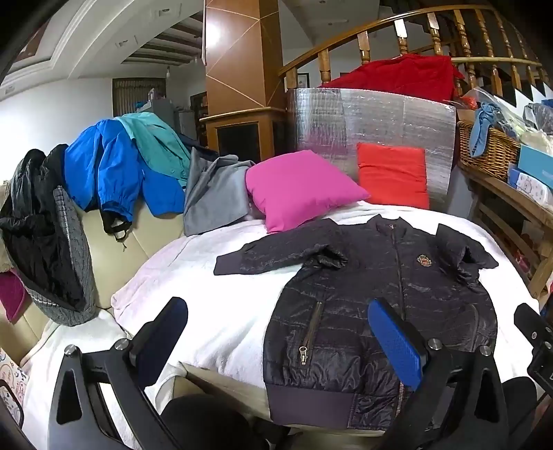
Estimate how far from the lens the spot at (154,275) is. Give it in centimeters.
54.2 cm
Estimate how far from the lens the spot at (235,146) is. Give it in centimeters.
112.3 cm
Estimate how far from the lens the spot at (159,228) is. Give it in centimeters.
62.7 cm
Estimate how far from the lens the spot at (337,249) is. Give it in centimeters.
45.8 cm
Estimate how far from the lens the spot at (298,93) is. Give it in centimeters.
100.7 cm
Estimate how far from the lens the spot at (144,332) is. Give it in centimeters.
7.3 cm
